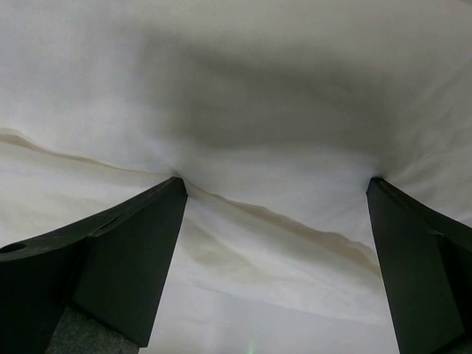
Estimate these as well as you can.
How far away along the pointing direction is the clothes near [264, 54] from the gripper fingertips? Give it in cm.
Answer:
1.1
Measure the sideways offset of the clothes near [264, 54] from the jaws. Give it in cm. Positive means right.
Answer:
-0.2
